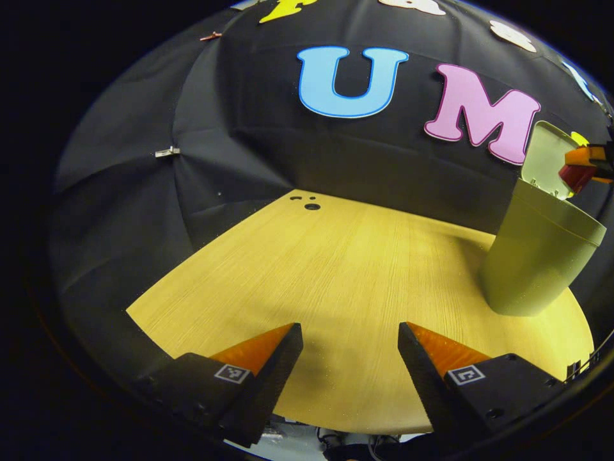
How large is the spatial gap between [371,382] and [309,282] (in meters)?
0.244

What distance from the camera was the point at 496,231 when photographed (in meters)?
0.528

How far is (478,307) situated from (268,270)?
46.9cm

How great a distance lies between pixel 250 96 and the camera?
0.595 metres

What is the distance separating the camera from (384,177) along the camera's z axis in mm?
620

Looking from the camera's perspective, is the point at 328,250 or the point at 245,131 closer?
the point at 328,250

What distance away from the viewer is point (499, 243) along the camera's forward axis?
1.004 ft

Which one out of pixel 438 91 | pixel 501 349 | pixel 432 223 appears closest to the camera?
pixel 501 349

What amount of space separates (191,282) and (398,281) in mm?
447

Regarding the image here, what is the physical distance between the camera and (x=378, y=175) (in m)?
0.626

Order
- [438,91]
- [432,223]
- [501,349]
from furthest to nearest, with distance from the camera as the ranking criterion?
1. [432,223]
2. [438,91]
3. [501,349]

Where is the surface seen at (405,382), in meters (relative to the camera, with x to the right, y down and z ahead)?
(0.124, 0.247, 0.188)

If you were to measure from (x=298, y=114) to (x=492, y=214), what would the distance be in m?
0.787

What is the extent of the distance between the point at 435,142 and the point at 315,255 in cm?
50.7

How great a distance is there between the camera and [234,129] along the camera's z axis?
70.6cm

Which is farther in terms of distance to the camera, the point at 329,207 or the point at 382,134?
the point at 329,207

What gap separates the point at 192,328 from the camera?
0.279 metres

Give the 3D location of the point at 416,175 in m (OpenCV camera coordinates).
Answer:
(0.341, -0.207, 0.563)

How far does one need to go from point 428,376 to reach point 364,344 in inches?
8.94

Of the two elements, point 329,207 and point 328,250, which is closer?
point 328,250

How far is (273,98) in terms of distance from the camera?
577mm

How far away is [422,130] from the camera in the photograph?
0.463 m

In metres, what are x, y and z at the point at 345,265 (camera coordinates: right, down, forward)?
(0.084, 0.089, 0.447)
